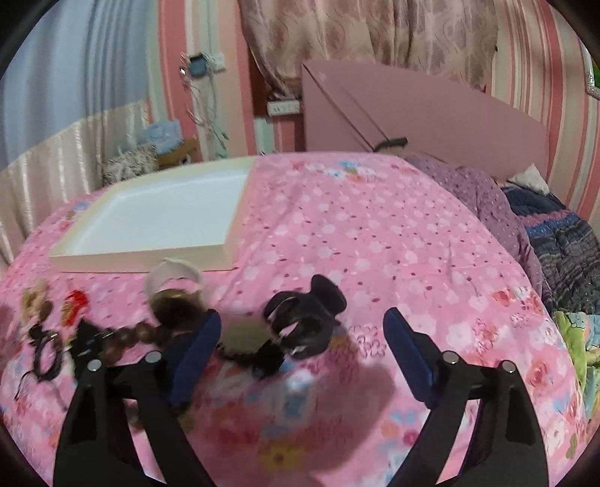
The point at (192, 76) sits 77.7 centimeters from the camera.
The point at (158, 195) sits 36.5 centimeters from the camera.
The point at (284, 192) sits 31.9 centimeters from the camera.
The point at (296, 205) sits 29.0 centimeters from the camera.
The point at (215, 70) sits 77.0 centimeters from the camera.
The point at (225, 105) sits 90.1 centimeters from the camera.
